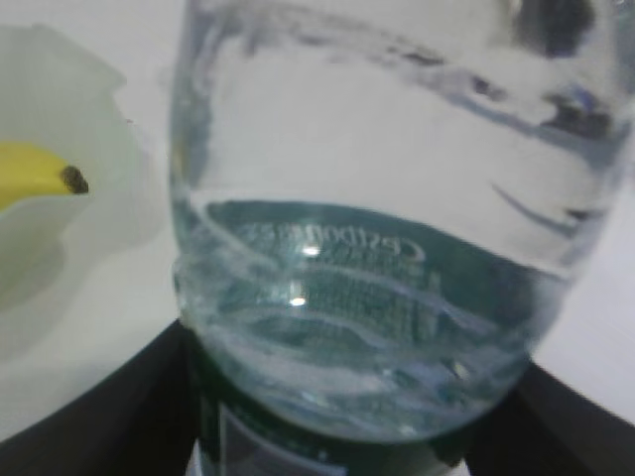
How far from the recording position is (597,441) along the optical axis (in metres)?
0.068

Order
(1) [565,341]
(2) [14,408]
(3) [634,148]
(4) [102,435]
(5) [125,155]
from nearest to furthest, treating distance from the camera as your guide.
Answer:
1. (4) [102,435]
2. (2) [14,408]
3. (1) [565,341]
4. (5) [125,155]
5. (3) [634,148]

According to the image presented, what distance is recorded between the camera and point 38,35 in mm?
218

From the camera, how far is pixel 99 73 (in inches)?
8.03

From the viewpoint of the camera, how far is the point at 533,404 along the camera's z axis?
7.9 centimetres

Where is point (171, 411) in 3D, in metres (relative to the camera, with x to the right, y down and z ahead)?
(-0.028, 0.036, 0.094)

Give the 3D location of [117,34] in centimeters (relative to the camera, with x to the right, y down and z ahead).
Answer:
(-15.5, -14.5, 38.0)

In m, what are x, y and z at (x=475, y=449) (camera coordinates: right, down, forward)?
(0.032, 0.047, 0.101)

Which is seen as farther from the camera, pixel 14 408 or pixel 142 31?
pixel 142 31

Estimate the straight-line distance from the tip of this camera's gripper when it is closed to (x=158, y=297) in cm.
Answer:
8.8

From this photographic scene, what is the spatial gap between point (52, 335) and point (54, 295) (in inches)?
0.74

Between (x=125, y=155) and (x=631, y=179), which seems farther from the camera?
(x=631, y=179)

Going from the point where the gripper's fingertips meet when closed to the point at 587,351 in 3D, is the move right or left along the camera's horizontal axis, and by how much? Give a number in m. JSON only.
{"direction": "right", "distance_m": 0.102}

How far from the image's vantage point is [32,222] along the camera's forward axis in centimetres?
14.2

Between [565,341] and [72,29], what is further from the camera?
[72,29]

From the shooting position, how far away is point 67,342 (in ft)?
0.532

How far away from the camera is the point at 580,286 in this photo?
0.222m

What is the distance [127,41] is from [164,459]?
0.354 metres

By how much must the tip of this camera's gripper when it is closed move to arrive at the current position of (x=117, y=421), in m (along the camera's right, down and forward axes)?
(-0.033, -0.001, -0.046)

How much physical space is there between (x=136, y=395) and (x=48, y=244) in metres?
0.137

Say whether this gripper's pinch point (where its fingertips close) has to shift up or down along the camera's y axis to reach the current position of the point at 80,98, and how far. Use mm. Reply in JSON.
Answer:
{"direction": "up", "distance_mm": 81}

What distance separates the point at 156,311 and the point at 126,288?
0.017 metres

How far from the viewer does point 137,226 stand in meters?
0.212

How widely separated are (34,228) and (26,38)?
120mm

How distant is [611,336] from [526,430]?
0.487 ft

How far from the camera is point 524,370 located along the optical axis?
9.0 cm

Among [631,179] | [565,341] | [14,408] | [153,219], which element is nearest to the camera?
[14,408]
